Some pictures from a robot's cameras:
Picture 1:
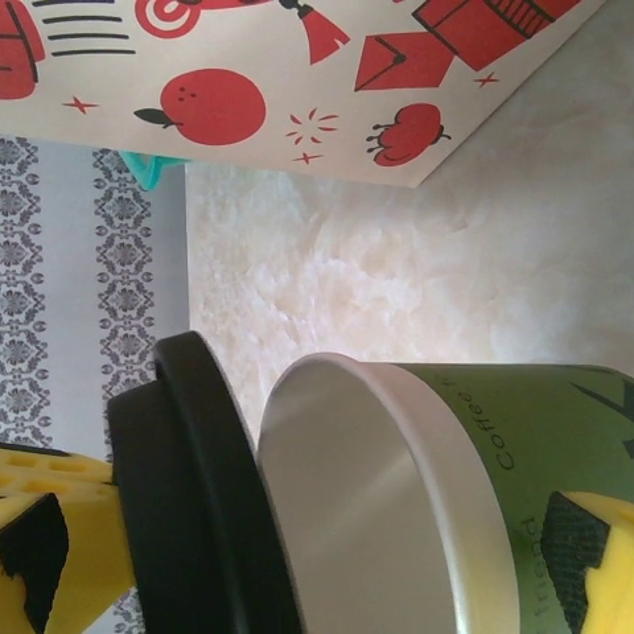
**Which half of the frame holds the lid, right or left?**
left

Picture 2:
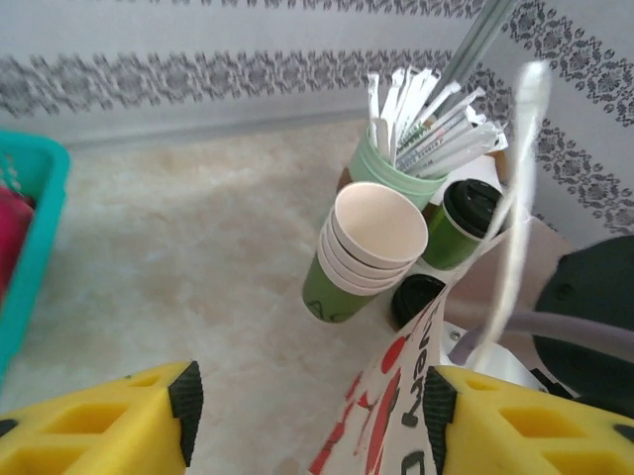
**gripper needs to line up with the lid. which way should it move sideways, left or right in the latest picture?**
right

